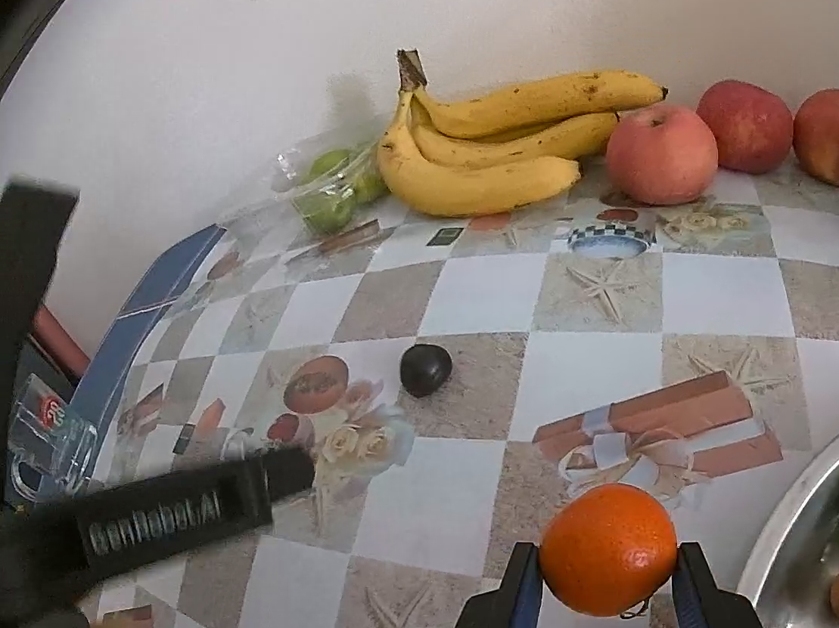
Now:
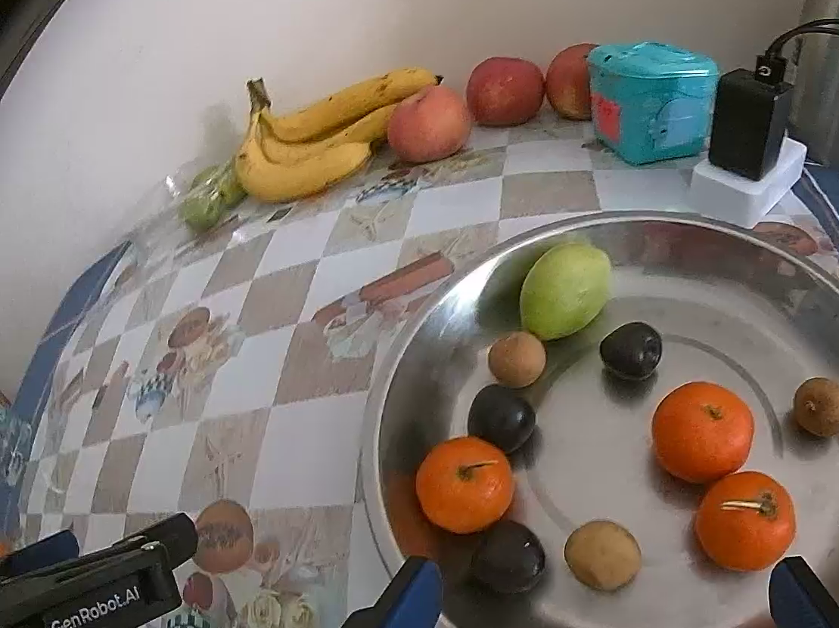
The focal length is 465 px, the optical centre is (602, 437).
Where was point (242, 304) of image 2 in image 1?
[402, 374]
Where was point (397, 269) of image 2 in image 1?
[664, 386]
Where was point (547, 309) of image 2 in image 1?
out of view
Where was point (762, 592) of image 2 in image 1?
out of view
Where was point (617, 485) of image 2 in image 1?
out of view
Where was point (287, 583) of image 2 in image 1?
out of view
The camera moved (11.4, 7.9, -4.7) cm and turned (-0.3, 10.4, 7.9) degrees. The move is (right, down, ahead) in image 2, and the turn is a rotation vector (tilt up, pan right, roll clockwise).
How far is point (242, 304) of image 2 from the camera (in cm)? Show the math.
Match in image 1: (402, 374)
Lens distortion: too large to triangulate
Estimated depth ~ 25.2 cm
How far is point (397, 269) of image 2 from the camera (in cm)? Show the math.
Match in image 1: (664, 386)
Lens distortion: too large to triangulate
Estimated depth ~ 25.4 cm
